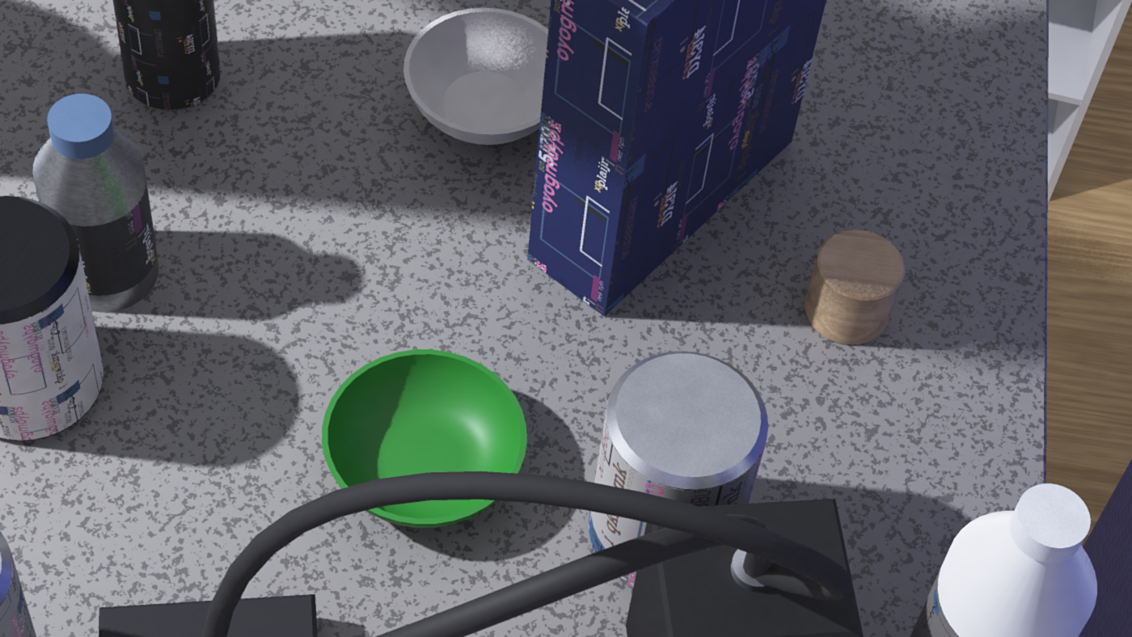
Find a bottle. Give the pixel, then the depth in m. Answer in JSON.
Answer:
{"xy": [1016, 573], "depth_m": 0.884}

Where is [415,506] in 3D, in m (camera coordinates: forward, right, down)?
(1.049, -0.074, 0.092)

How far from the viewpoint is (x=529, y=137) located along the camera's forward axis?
1.193 meters

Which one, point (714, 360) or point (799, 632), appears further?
point (714, 360)

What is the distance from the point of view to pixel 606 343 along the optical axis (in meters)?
1.117

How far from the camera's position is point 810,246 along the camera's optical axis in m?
1.163

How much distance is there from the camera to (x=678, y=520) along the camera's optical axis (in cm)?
76.1

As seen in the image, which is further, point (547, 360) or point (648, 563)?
point (547, 360)

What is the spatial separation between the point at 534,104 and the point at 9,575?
44.1cm

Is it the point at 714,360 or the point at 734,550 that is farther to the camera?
the point at 714,360

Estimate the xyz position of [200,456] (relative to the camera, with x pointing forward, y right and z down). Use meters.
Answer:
(1.061, -0.182, 0.069)

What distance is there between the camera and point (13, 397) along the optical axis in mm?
1022

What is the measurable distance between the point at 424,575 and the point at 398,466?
0.197ft

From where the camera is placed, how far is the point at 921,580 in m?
1.049

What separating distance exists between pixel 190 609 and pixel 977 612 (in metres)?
0.357

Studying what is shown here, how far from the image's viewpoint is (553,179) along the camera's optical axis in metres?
1.075

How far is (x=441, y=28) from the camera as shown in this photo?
1.197m

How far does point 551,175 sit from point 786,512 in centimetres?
23.5
